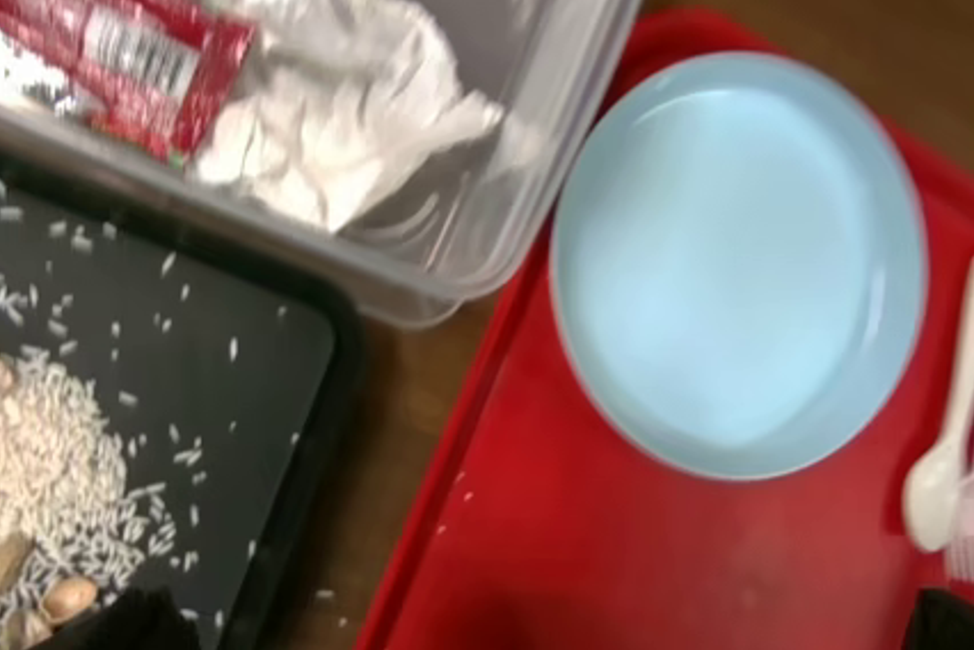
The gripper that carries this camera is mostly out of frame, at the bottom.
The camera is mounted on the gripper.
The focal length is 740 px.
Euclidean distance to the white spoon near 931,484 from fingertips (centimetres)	33.7
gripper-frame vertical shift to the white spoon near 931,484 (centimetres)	down 14.6
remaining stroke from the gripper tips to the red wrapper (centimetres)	18.9
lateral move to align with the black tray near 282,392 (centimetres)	left 10.4
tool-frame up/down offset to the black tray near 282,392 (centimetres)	down 6.6
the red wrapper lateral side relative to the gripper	left
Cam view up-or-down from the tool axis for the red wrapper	up
